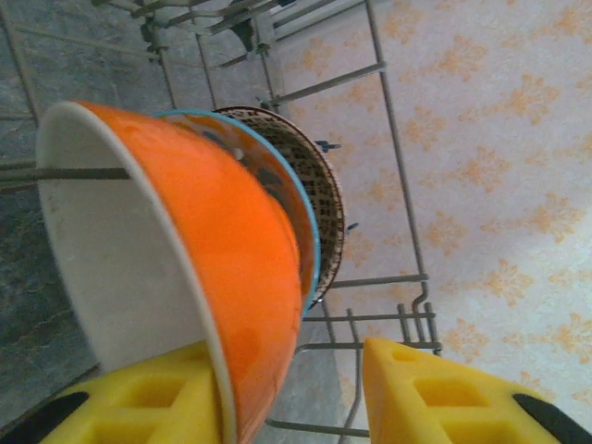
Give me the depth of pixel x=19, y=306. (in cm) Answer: 16.9 centimetres.
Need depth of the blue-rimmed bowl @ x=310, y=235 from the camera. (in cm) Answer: 14.3 centimetres.
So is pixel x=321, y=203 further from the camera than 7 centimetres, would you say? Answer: Yes.
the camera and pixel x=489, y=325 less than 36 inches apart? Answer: Yes.
